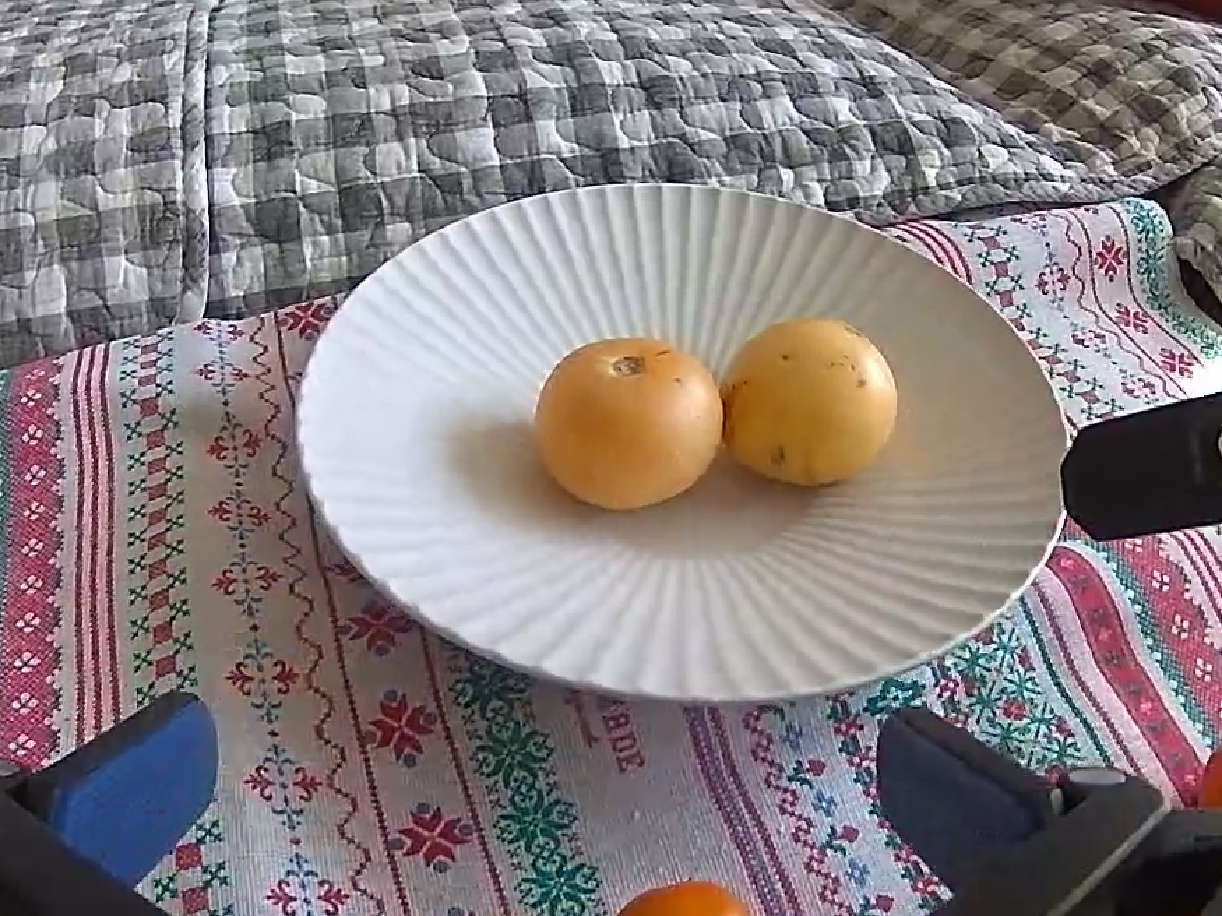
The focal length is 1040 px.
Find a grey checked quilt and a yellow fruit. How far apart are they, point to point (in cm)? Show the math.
Grey checked quilt: at (300, 73), depth ≈ 39.6 cm
Yellow fruit: at (806, 398), depth ≈ 27.4 cm
Gap in the image plane ≈ 22.2 cm
Depth gap = 39.6 - 27.4 = 12.2 cm
Straight-line distance = sqrt(gap in the image plane^2 + depth gap^2) = sqrt(22.2^2 + 12.2^2) = 25.3 cm
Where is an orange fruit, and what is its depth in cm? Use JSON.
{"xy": [626, 425], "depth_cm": 27.1}
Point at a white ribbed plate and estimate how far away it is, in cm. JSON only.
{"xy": [439, 411], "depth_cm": 29.7}
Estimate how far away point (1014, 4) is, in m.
0.498
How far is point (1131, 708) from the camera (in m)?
0.242
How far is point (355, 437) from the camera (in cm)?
27.3
